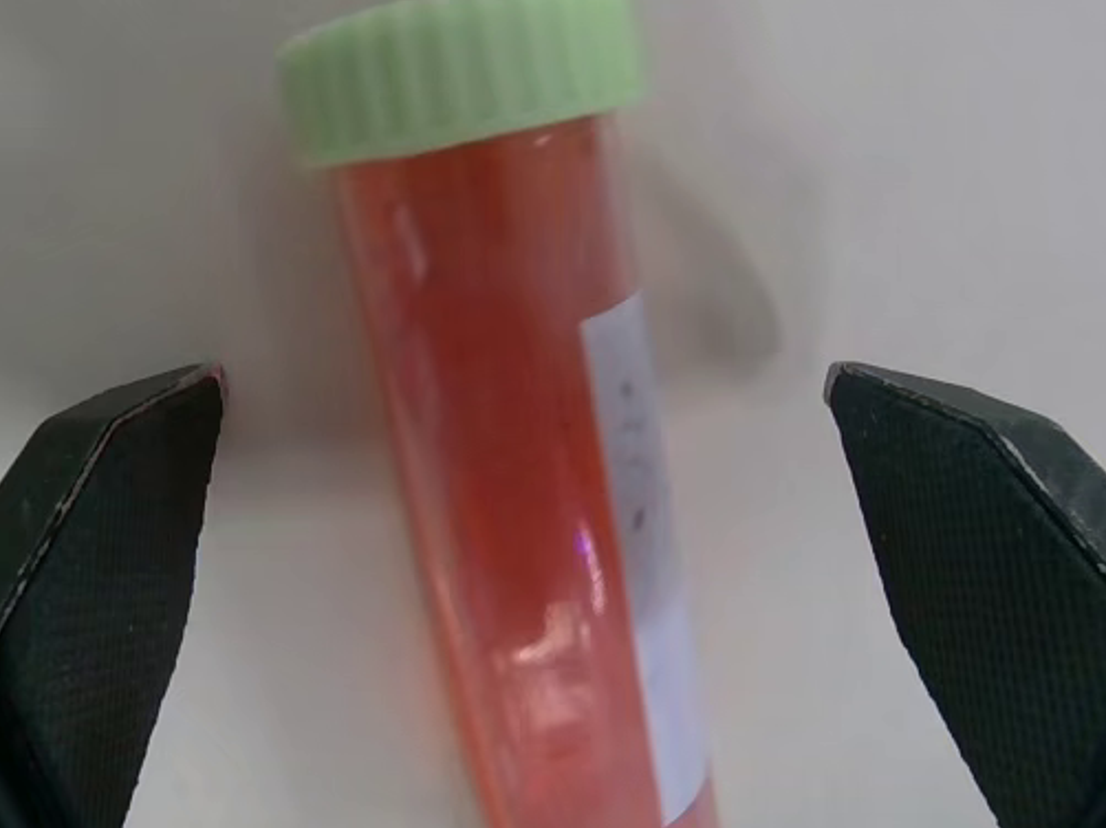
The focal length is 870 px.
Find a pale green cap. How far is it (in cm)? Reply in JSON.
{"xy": [446, 69], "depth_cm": 7.5}
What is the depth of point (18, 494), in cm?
6.6
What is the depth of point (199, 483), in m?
0.089
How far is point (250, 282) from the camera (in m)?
0.099
